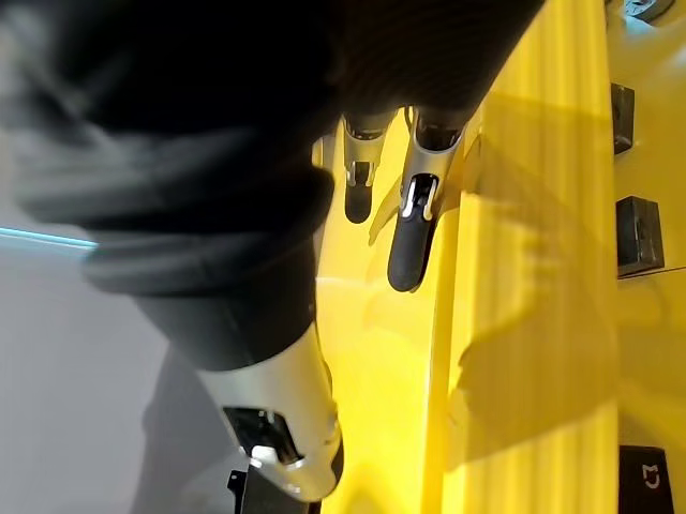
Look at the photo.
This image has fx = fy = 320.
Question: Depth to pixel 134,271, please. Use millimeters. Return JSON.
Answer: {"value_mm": 56}

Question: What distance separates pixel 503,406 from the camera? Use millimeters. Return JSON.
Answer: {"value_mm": 108}

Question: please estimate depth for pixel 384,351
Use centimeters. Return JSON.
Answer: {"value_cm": 15}

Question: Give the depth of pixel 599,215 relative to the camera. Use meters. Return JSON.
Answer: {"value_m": 0.12}

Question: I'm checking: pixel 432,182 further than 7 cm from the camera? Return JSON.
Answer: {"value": true}

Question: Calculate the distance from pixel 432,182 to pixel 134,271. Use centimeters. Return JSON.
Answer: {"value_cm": 9}

